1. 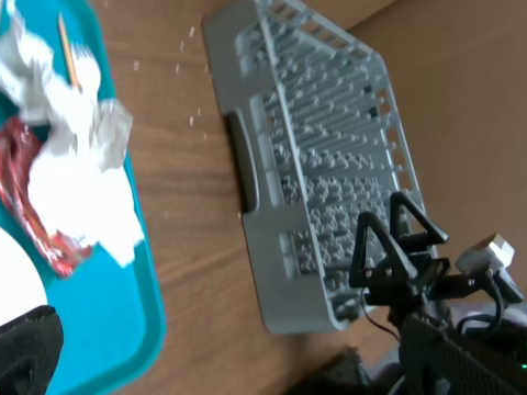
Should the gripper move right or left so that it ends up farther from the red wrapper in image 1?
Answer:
Right.
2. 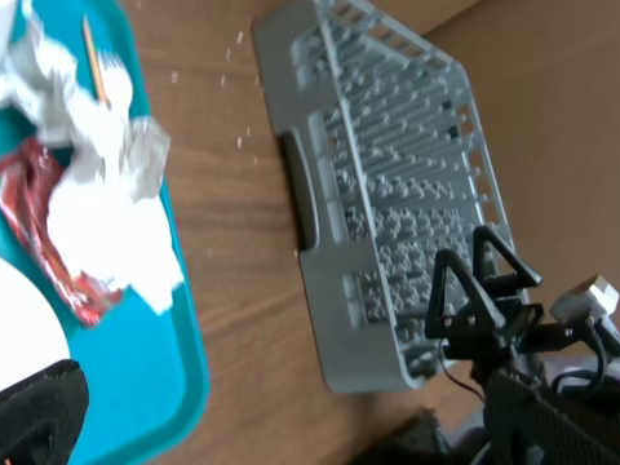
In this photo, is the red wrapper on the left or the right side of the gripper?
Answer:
Left.
